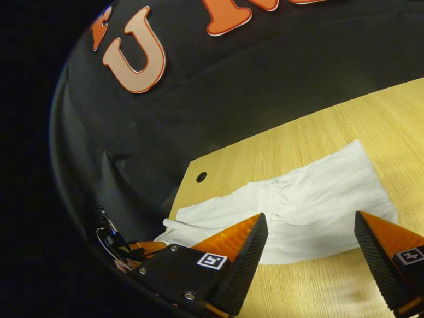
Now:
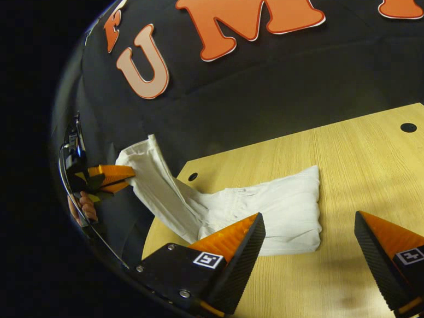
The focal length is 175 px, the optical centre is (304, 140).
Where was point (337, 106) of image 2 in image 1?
[359, 81]
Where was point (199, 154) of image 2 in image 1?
[203, 152]
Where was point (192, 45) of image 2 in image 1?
[196, 21]
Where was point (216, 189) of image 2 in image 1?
[234, 187]
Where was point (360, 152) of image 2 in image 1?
[396, 123]
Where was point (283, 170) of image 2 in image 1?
[315, 152]
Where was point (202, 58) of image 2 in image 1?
[209, 33]
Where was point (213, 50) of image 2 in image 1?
[224, 22]
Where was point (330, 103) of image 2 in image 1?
[352, 77]
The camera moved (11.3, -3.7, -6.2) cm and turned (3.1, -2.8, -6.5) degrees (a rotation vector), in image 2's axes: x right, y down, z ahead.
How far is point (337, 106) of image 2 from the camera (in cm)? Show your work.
In image 1: (359, 81)
Lens distortion: too large to triangulate
Estimated depth ≈ 58.7 cm
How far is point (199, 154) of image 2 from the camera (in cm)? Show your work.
In image 1: (203, 152)
Lens distortion: too large to triangulate
Estimated depth ≈ 72.9 cm
